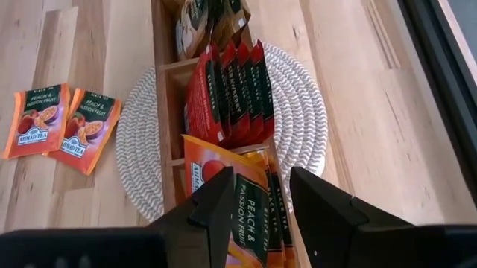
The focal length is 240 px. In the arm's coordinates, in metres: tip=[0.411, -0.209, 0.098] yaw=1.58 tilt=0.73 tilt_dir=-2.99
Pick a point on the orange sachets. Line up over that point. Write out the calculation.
Orange sachets: at (246, 196)
Where the gripper would land: (268, 185)
Gap right in the image ≈ -0.012 m
Gap up in the image ≈ -0.007 m
Image right, in the arm's axes = (cos(yaw), sin(yaw)) = (cos(1.58), sin(1.58)) = (-0.009, 1.000)
Image up, in the arm's axes = (-sin(yaw), cos(yaw)) = (-1.000, -0.009)
Move = gap right × image right + gap up × image up = -0.012 × (-0.009, 1.000) + (-0.007) × (-1.000, -0.009) = (0.007, -0.012) m
Target = tip + move = (0.411, -0.209) + (0.007, -0.012) = (0.418, -0.221) m
Distance to move = √(0.007² + (-0.012)²) = 0.014 m
Lined up to begin with (within 0.02 m)? 0.014 < 0.02, so yes
